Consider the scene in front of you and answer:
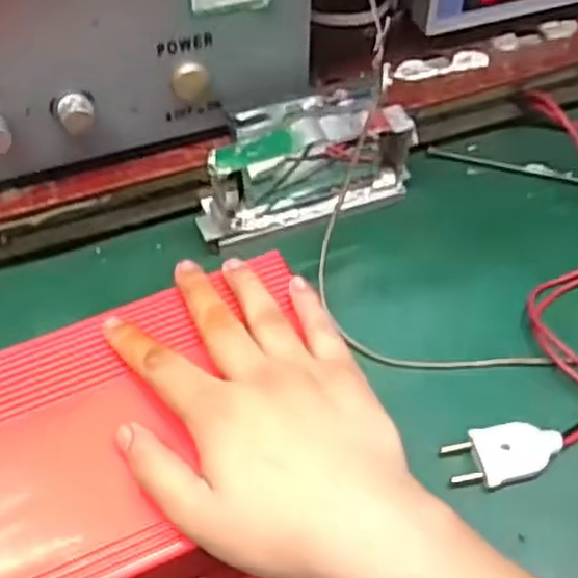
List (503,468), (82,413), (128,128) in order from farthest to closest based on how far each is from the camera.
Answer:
(128,128)
(503,468)
(82,413)

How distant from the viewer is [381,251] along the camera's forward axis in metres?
0.51

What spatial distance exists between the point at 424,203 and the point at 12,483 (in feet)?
1.09

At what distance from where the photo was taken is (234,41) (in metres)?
0.44

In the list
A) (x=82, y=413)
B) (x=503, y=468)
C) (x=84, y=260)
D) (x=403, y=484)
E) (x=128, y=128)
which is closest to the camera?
(x=403, y=484)

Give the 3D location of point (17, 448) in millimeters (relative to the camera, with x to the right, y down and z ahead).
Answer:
(-130, 76, 346)

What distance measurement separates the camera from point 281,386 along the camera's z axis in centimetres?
32.8

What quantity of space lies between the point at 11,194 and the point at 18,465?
19.1 cm

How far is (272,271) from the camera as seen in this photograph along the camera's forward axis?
1.341 feet

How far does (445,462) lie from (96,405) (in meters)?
0.19

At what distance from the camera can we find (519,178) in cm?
54.5

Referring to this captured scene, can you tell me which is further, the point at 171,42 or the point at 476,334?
the point at 476,334

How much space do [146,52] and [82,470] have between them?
23.2 centimetres

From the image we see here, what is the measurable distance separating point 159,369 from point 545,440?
21.5 centimetres

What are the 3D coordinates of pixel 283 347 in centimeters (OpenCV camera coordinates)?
(-0.3, 2.9, 36.0)

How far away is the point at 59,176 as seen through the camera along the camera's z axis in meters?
0.47

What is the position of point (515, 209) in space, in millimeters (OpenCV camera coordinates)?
(160, -56, 533)

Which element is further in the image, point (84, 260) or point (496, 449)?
point (84, 260)

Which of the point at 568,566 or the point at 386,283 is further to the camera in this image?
the point at 386,283

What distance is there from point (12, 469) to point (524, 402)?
27.9cm

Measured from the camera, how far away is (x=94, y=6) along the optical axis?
0.39 metres

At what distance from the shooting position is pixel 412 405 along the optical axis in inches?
16.88

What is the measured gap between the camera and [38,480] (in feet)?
1.11
